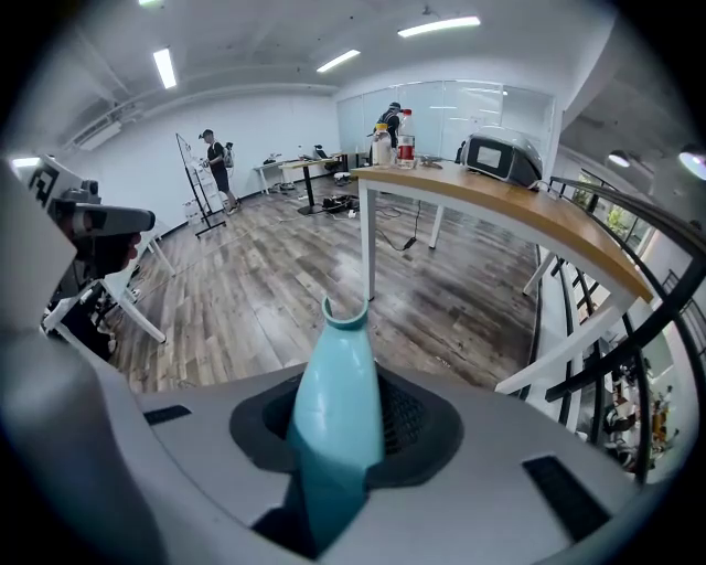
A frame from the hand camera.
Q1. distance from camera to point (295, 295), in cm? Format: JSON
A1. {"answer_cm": 118.6}

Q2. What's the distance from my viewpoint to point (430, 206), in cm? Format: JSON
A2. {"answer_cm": 249.7}

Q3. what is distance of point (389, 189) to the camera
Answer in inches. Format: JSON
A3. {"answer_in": 21.4}

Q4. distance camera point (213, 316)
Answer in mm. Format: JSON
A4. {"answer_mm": 1056}

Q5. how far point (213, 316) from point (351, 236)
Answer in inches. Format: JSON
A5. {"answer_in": 58.7}

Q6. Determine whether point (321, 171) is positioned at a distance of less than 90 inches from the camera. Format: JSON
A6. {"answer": false}

